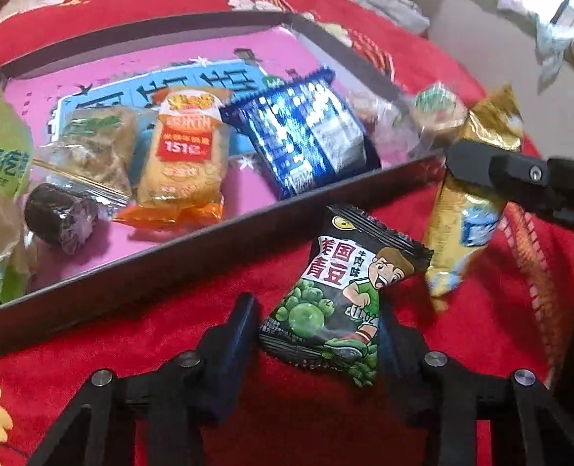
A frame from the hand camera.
Can you tell how far the spot at (455, 51) is from the camera, in mm? Digits only.
Answer: 1268
The spot at (196, 362) is how far from the camera, in mm? Digits only.
Answer: 77
Who is nearer to the camera, the spot at (138, 233) or the spot at (412, 354)?
Answer: spot at (412, 354)
Is the spot at (241, 37) nearer to the point the photo was taken from than the spot at (195, 368)? Yes or no?
Answer: No
If I'm looking through this camera, how far away is the spot at (87, 354), in mm? Digits only.
Answer: 96
Straight-line distance, the spot at (138, 233) to the spot at (87, 354), in mm? Digits only.
Answer: 59
I need the actual distance from the spot at (241, 37) to the spot at (195, 368), not the on-screen one. [mm] Digits only.
Answer: 287
